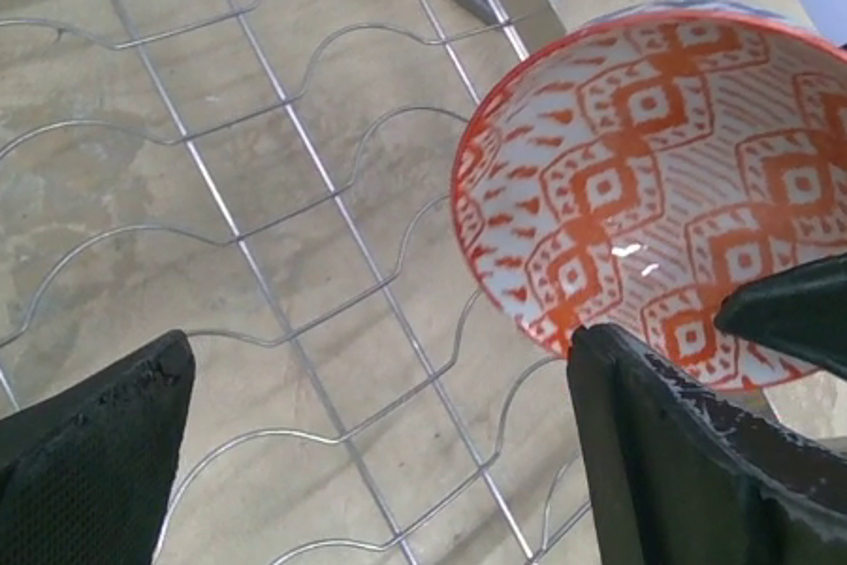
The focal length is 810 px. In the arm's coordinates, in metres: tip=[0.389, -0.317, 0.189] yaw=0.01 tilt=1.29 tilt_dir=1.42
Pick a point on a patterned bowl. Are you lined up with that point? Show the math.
Patterned bowl: pixel (693, 155)
Going straight down, the gripper lands at: (175, 455)
Gap right in the picture ~ 0.079 m
Gap up in the picture ~ 0.058 m
Picture right, in the arm's axes = (cos(yaw), sin(yaw)) = (cos(0.01), sin(0.01)) = (1.000, 0.010)
Picture up, in the arm's axes = (-sin(yaw), cos(yaw)) = (-0.010, 1.000)
Move = gap right * picture right + gap up * picture up = 0.079 * (1.000, 0.010) + 0.058 * (-0.010, 1.000) = (0.078, 0.059) m
New position = tip + move = (0.389, -0.317) + (0.078, 0.059) = (0.467, -0.258) m
Distance to move = sqrt(0.078**2 + 0.059**2) = 0.098 m
Lined up (within 0.02 m)? 0.098 >= 0.02, so no
